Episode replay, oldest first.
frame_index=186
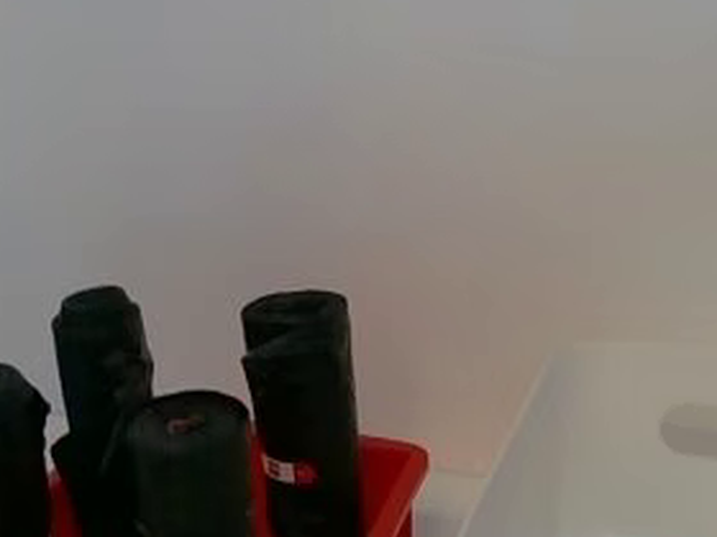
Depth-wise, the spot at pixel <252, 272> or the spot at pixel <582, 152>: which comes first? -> The spot at pixel <582, 152>.
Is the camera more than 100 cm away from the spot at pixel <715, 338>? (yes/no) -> No.
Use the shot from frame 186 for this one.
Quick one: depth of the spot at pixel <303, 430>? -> 44.1 cm.
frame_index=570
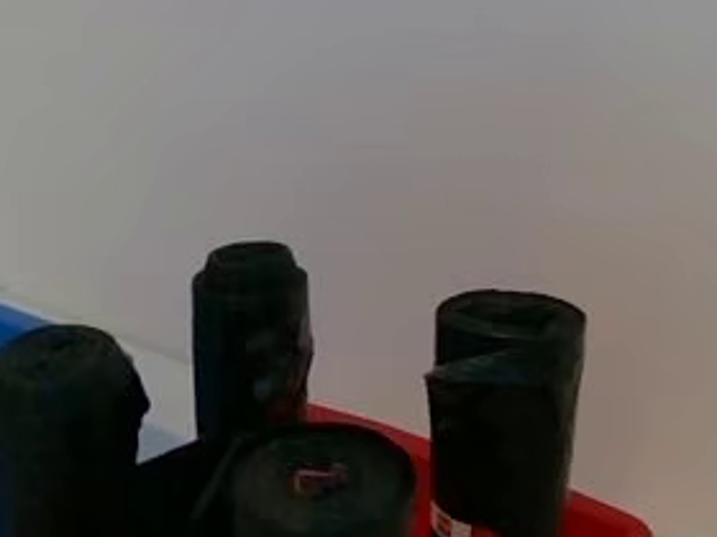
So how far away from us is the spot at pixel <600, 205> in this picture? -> 44.6 cm.
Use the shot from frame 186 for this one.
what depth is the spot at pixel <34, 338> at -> 69.6 cm.
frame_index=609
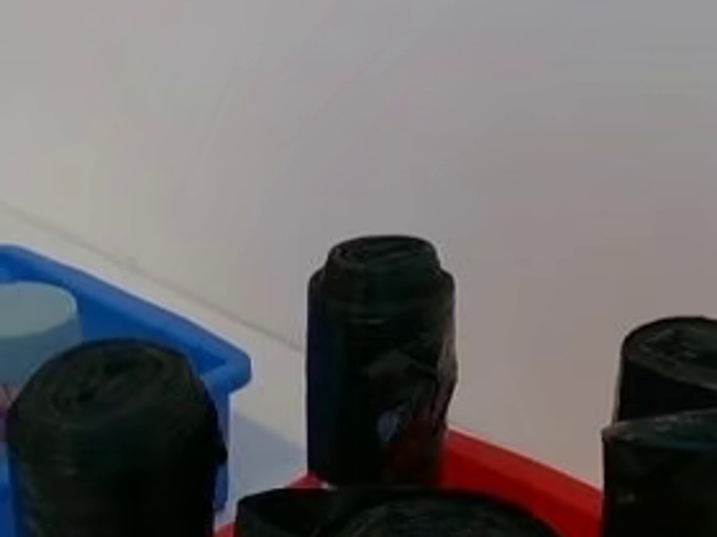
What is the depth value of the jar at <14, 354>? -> 39.4 cm.
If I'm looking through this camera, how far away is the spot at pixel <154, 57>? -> 57.6 cm.
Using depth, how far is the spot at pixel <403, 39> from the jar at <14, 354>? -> 21.3 cm.
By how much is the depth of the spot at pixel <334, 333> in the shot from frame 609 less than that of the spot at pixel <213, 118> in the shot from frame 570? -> 28.5 cm.
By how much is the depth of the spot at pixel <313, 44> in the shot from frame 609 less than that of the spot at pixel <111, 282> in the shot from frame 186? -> 16.5 cm.
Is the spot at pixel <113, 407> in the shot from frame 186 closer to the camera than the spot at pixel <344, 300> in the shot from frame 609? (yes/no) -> No.
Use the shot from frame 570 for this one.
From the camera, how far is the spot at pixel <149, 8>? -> 55.5 cm.
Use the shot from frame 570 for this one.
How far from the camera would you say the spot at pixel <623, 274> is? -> 45.0 cm.
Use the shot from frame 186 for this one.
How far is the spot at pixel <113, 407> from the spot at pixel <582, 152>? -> 27.0 cm.
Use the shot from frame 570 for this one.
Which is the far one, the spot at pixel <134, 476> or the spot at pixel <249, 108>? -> The spot at pixel <249, 108>.
